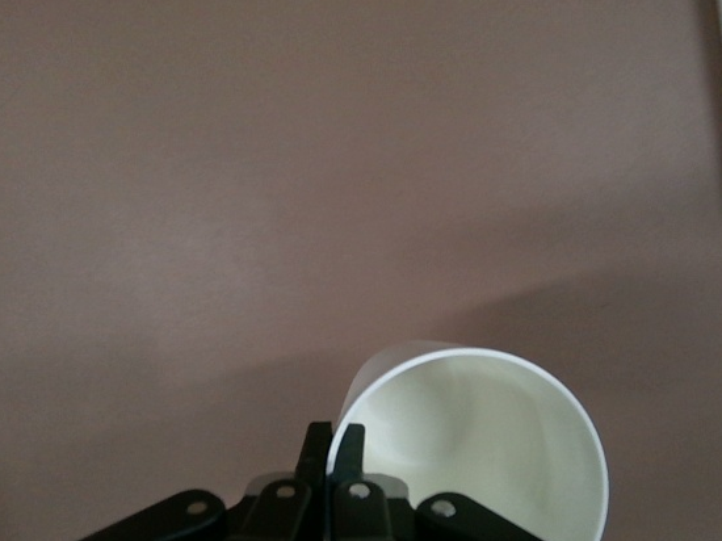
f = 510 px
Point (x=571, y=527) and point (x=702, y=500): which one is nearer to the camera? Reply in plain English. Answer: Of point (x=571, y=527) and point (x=702, y=500), the shallower in depth is point (x=571, y=527).
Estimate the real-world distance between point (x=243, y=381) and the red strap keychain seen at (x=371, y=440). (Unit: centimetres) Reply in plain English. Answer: I can't answer that: there isn't a red strap keychain in the photo.
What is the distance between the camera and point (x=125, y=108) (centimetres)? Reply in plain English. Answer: The photo places point (x=125, y=108) at a depth of 32.2 cm.
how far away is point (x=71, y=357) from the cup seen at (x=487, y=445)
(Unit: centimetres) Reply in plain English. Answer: Taking depth into account, the cup seen at (x=487, y=445) and point (x=71, y=357) are 27.6 cm apart.
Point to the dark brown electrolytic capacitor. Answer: I don't see a dark brown electrolytic capacitor.
